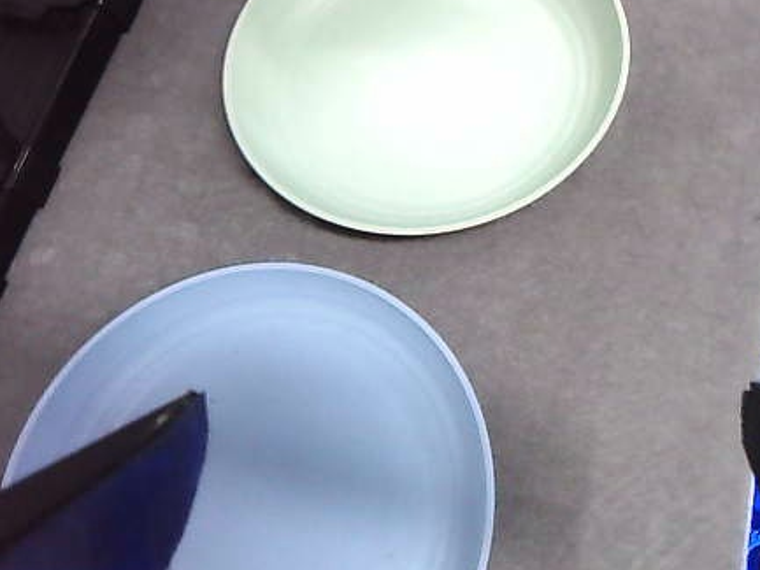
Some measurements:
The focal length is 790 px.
The lateral shift required before the jaws line up with the light green plate seen at (422, 81) is 1.1 inches to the left.
The lateral shift required before the jaws line up with the blue plate seen at (332, 551) is 2.3 inches to the left.
Counting only the direction the gripper points, the light green plate seen at (422, 81) is ahead of the jaw tips by 12.0 inches.
In the camera picture, the jaws need to travel toward the blue plate seen at (332, 551) by going down.
Along the gripper's pointing direction, the blue plate seen at (332, 551) lies ahead of the fingertips by 5.7 inches.
